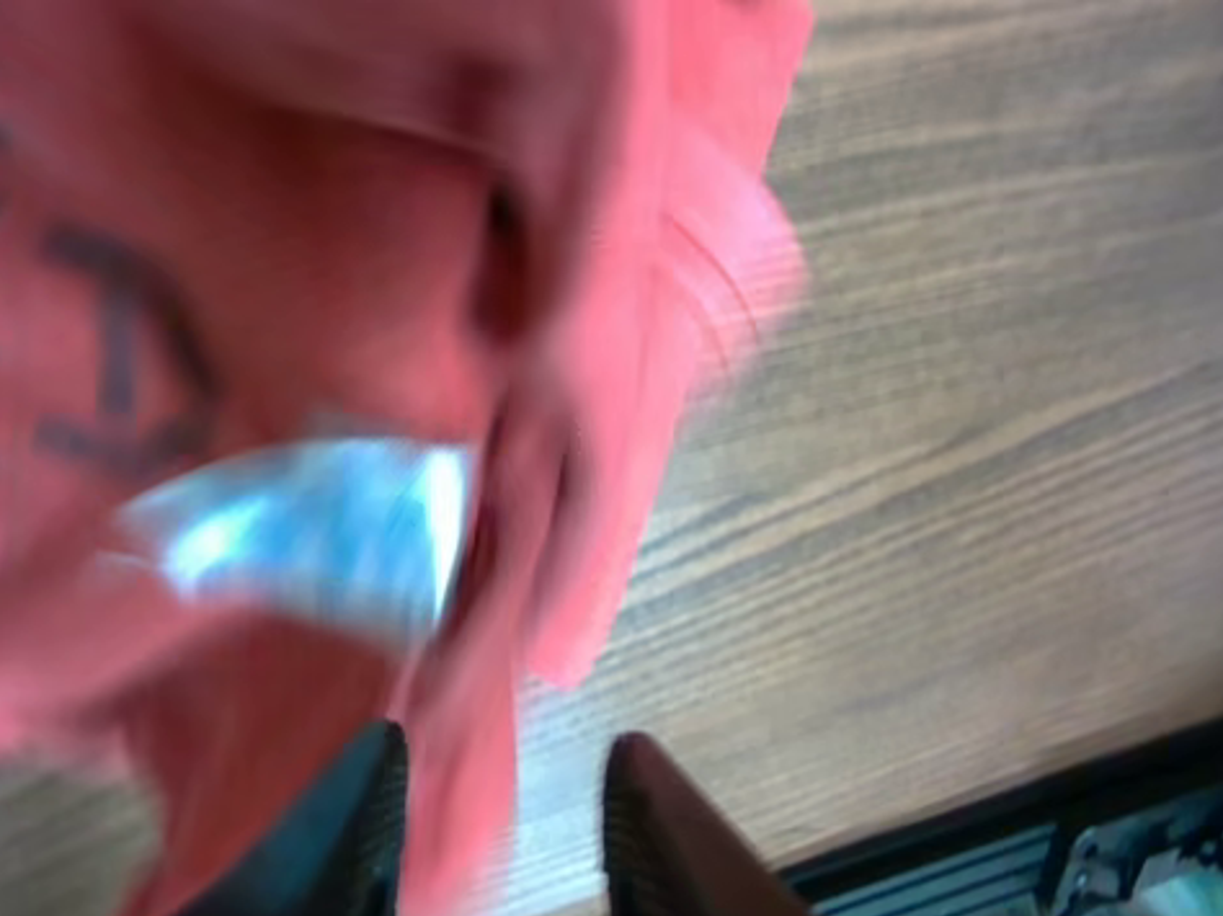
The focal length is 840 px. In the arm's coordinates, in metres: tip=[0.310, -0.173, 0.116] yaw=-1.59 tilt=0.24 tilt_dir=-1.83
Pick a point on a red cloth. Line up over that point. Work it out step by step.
Red cloth: at (109, 241)
Where the gripper would land: (389, 366)
Offset right in the picture ≈ -0.057 m
Offset up in the picture ≈ 0.032 m
Picture right, in the arm's axes = (cos(yaw), sin(yaw)) = (cos(-1.59), sin(-1.59)) = (-0.019, -1.000)
Picture up, in the arm's axes = (-sin(yaw), cos(yaw)) = (1.000, -0.019)
Move = offset right × picture right + offset up × picture up = -0.057 × (-0.019, -1.000) + 0.032 × (1.000, -0.019) = (0.033, 0.056) m
New position = tip + move = (0.310, -0.173) + (0.033, 0.056) = (0.343, -0.117) m
Distance to move = √(0.033² + 0.056²) = 0.065 m
Already lined up (within 0.02 m)? 0.065 ≥ 0.02, so no
